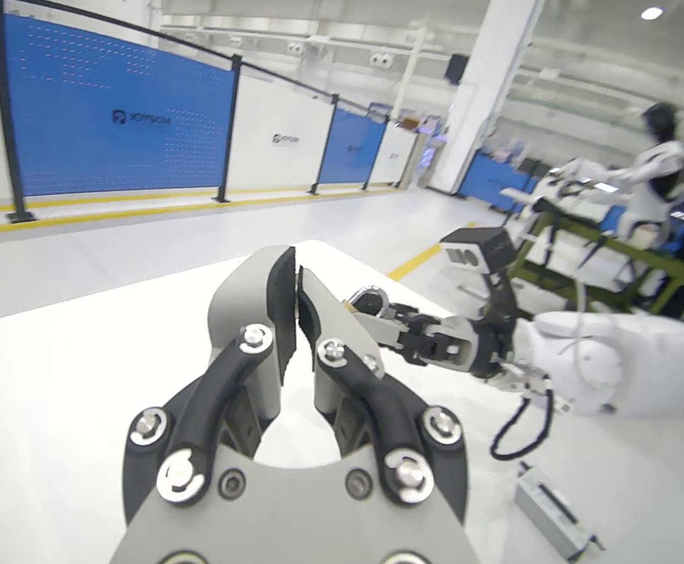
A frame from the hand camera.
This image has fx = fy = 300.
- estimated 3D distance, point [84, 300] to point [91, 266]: 1.3 m
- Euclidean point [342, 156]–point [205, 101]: 2.1 m
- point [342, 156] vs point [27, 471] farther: point [342, 156]
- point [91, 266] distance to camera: 1.3 m
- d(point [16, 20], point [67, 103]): 0.4 m
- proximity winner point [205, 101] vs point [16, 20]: point [16, 20]
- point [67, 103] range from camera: 1.4 m
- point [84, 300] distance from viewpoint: 0.4 m
